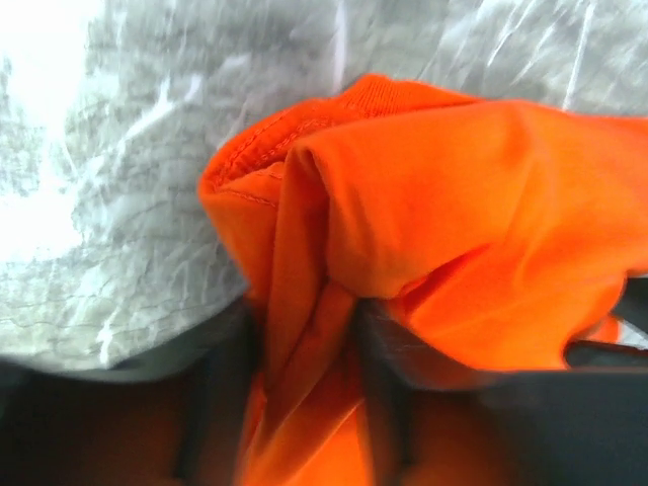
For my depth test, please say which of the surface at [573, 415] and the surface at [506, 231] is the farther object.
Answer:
the surface at [506, 231]
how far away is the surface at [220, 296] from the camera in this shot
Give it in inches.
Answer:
5.8 inches
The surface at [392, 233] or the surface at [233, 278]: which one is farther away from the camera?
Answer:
the surface at [233, 278]
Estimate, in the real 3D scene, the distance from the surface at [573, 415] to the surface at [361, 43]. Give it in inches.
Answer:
4.9 inches
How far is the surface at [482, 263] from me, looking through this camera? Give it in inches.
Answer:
5.6 inches
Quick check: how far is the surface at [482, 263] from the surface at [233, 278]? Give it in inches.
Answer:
3.6 inches
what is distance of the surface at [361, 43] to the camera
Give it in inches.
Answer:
5.0 inches
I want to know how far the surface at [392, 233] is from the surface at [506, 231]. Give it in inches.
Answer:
1.9 inches
